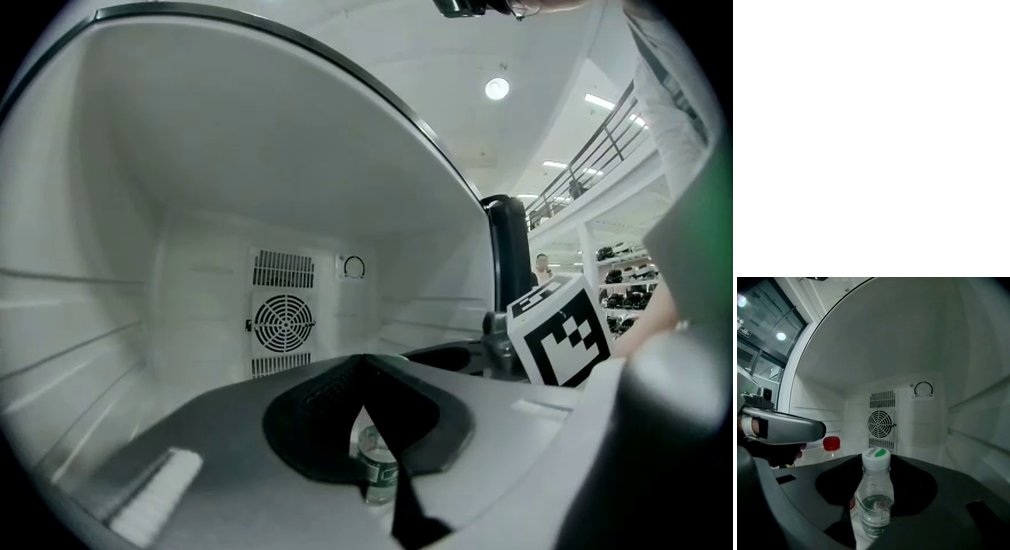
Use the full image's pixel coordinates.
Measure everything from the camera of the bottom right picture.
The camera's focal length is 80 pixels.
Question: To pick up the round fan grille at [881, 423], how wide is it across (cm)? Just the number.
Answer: 8.2

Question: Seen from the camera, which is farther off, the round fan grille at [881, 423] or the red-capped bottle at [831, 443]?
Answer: round fan grille

